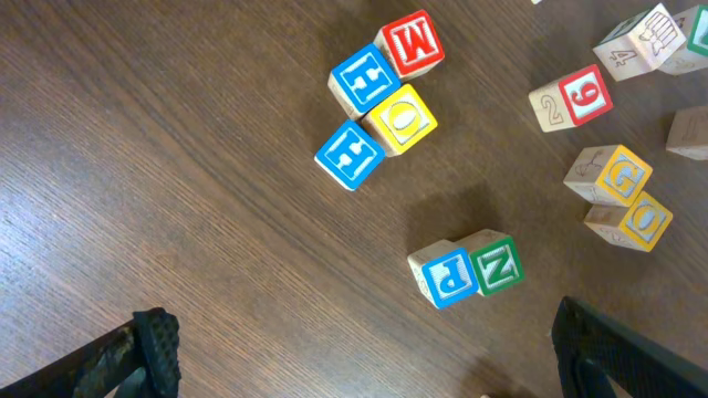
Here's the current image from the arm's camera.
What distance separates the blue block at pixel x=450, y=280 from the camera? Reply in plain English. Approximately 21.7 cm.
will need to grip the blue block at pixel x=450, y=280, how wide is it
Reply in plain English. I'd estimate 2.9 cm.
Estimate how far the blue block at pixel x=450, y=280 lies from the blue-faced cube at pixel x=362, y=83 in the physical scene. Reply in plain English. Approximately 12.7 cm.
